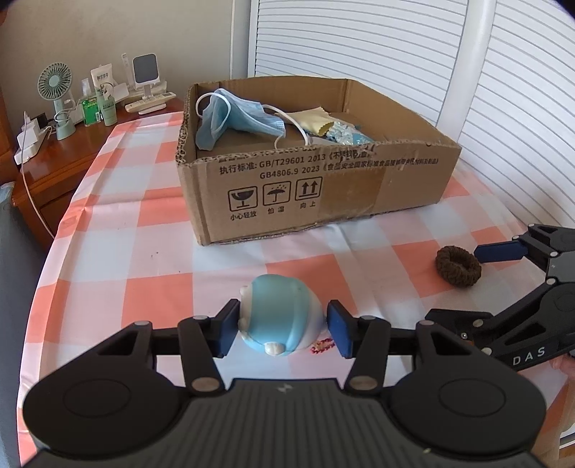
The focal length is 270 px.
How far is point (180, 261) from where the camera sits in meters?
0.199

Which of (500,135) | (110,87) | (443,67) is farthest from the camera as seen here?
(110,87)

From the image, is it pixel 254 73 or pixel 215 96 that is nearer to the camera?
pixel 215 96

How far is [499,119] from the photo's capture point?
0.308 metres

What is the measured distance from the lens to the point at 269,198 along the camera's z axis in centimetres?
19.1

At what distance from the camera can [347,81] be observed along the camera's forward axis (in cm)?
37.4

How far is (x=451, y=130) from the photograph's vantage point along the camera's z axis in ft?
1.303

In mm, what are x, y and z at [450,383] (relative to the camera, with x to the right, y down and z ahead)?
(42, 36, 51)

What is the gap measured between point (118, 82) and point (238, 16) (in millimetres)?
482

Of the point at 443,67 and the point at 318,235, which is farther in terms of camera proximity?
the point at 443,67

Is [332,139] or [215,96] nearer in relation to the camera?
[215,96]

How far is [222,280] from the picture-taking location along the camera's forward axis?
19.1cm

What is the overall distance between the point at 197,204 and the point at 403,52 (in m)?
0.547

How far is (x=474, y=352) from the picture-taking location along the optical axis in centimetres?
6.3

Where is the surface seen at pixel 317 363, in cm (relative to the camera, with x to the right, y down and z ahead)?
(2.0, 7.5, 15.2)

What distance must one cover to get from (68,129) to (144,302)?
2.118 ft

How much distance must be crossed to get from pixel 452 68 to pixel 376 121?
0.809ft

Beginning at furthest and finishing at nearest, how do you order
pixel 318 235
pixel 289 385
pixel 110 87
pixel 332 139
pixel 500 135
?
pixel 110 87, pixel 500 135, pixel 332 139, pixel 318 235, pixel 289 385

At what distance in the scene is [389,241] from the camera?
0.228m

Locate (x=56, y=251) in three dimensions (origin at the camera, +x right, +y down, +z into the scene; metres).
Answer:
(-0.221, 0.010, 0.189)

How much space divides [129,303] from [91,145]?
481mm

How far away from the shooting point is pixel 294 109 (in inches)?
15.30

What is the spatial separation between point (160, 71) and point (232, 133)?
0.713m
